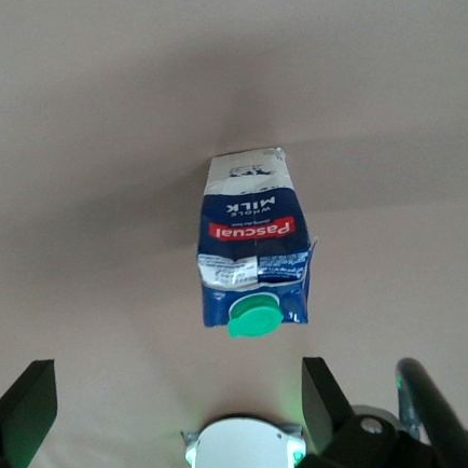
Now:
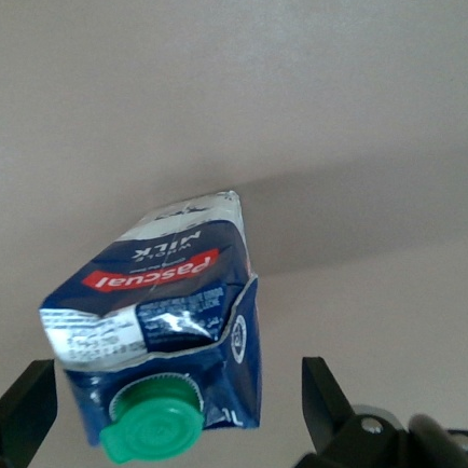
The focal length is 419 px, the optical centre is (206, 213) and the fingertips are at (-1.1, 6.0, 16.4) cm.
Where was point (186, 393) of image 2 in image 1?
[275, 304]
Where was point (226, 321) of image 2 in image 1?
[304, 268]
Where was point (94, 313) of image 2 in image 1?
[230, 258]
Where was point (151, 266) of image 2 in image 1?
[245, 222]
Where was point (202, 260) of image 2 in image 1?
[283, 224]
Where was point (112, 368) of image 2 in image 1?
[238, 289]
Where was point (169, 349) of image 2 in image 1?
[271, 281]
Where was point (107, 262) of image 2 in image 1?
[212, 215]
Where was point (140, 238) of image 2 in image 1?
[225, 193]
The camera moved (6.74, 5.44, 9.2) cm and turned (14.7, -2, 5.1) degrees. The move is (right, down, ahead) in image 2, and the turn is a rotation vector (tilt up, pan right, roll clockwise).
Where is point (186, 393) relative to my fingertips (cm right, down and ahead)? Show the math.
Match in image 1: (275, 304)
Lens distortion: small
With the camera's turn undone = (275, 304) rotated by (-14.7, 2, -5.1) degrees = (311, 419)
Disparity in x = 311 - 186 = 125 px
Pixels from centre = 311 - 206 = 105 px
Depth = (focal length * move right - pixels from centre * move ahead) / disparity = (419 * 6.74 - 105 * 9.2) / 125 = (2824.06 - 966) / 125 = 1858.06 / 125 = 14.9 cm
Right of the camera = (x - centre x) * depth / focal length = (186 - 206) * 14.9 / 419 = -0.7 cm
Down from the camera = (y - centre y) * depth / focal length = (393 - 213) * 14.9 / 419 = 6.4 cm
From the fingertips = (right, down, depth) - fingertips = (-0.7, 6.4, 14.9) - (-1.1, 6.0, 16.4) = (0.4, 0.4, -1.5) cm
Would the fingertips close on that exact spot? yes
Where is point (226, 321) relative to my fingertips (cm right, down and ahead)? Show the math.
Match in image 1: (304, 268)
Lens distortion: small
With the camera's turn undone = (304, 268) rotated by (-14.7, 2, -5.1) degrees = (337, 374)
Disparity in x = 337 - 226 = 111 px
Pixels from centre = 337 - 206 = 131 px
Depth = (focal length * move right - pixels from centre * move ahead) / disparity = (419 * 6.74 - 131 * 9.2) / 111 = (2824.06 - 1205.2) / 111 = 1618.86 / 111 = 14.6 cm
Right of the camera = (x - centre x) * depth / focal length = (226 - 206) * 14.6 / 419 = 0.7 cm
Down from the camera = (y - centre y) * depth / focal length = (321 - 213) * 14.6 / 419 = 3.8 cm
From the fingertips = (right, down, depth) - fingertips = (0.7, 3.8, 14.6) - (-1.1, 6.0, 16.4) = (1.8, -2.2, -1.8) cm
Would the fingertips close on that exact spot? no
